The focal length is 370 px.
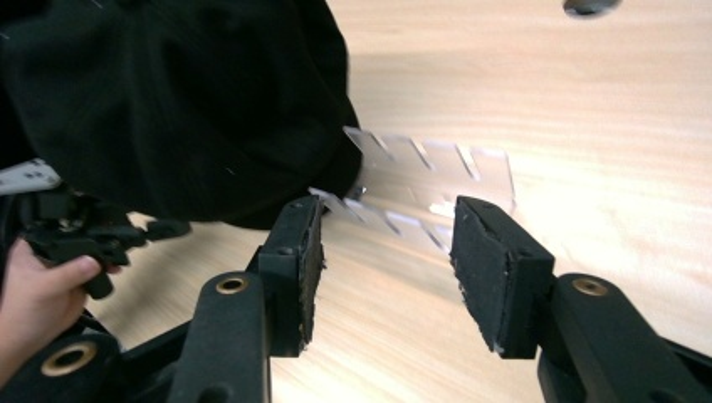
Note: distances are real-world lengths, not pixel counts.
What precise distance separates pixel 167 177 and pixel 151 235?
0.17 metres

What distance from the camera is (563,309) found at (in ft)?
0.21

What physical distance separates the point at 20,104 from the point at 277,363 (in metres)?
0.26

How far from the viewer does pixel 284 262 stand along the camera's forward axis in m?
0.07

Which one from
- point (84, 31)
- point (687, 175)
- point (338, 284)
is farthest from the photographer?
point (338, 284)

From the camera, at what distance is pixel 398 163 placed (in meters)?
0.35

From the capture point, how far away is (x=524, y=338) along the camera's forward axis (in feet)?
0.24

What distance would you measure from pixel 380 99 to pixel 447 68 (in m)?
0.08

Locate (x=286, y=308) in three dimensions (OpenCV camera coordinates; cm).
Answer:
(-1.4, 2.2, 7.4)

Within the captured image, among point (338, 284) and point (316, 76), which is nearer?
point (316, 76)

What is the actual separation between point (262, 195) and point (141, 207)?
0.07 m

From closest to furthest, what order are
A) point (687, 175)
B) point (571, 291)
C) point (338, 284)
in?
point (571, 291) → point (687, 175) → point (338, 284)

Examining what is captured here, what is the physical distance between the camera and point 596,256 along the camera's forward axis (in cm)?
25.3

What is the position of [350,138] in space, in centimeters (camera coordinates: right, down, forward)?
(-0.5, -5.5, 32.0)

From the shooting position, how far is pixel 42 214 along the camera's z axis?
0.32 m

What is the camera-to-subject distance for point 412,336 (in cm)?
28.4

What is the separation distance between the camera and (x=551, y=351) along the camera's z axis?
6.9 cm

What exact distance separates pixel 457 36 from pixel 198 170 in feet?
1.08

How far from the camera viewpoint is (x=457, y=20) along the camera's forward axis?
42.3cm

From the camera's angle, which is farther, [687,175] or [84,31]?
[687,175]

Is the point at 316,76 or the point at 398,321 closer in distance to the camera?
the point at 316,76

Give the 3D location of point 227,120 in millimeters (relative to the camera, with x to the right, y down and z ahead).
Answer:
(-81, -52, 232)

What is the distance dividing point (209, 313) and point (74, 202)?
1.191 ft
